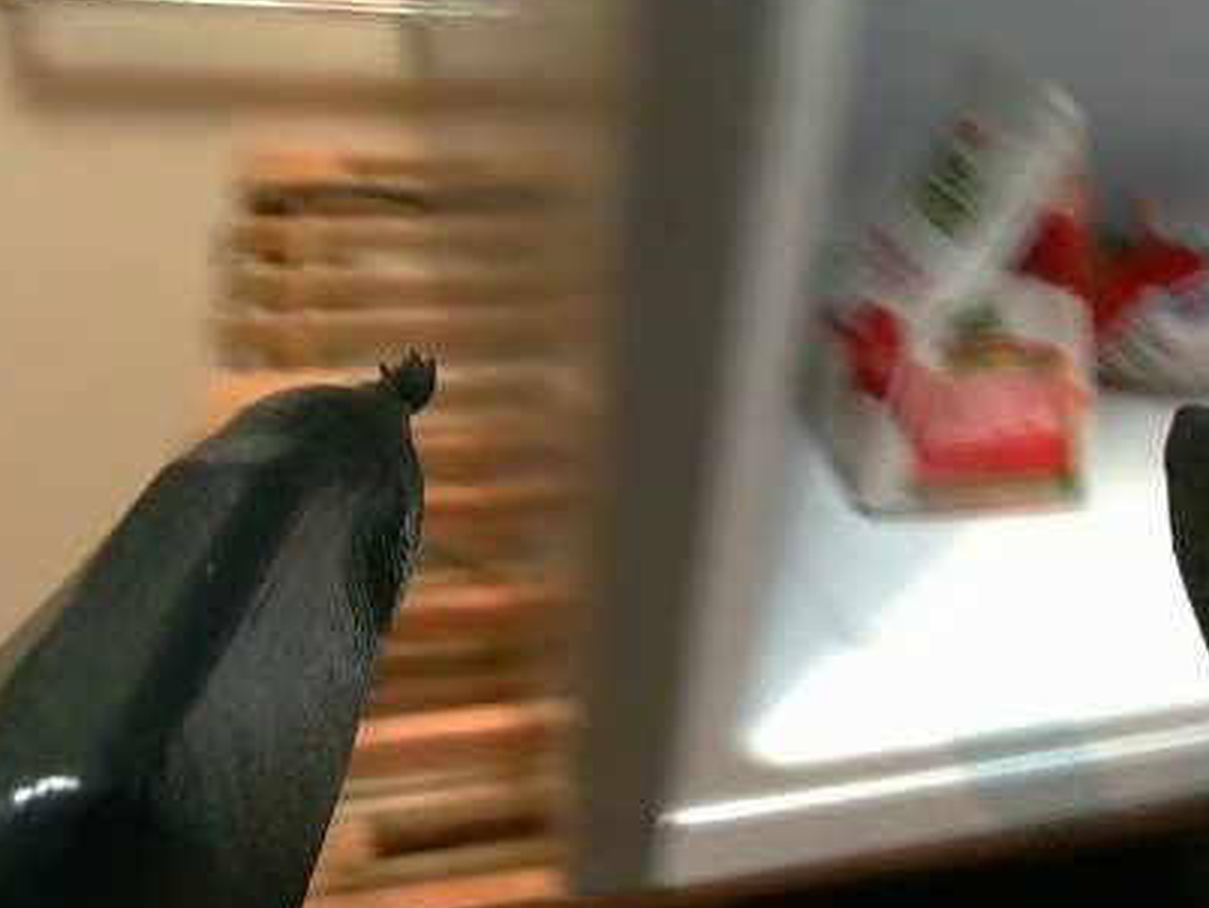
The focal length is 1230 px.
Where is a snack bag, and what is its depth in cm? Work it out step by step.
Pixel: (951, 407)
Edge pixels: (954, 106), (954, 506)
Size in the image = 506 − 106 = 400 px
True size ≈ 11.2 cm
Distance = focal length × true size / size in the image = 1230 × 11.2 / 400 = 34.4 cm
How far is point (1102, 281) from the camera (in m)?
0.403
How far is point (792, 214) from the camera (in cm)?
19.2
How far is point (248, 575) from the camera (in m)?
0.067
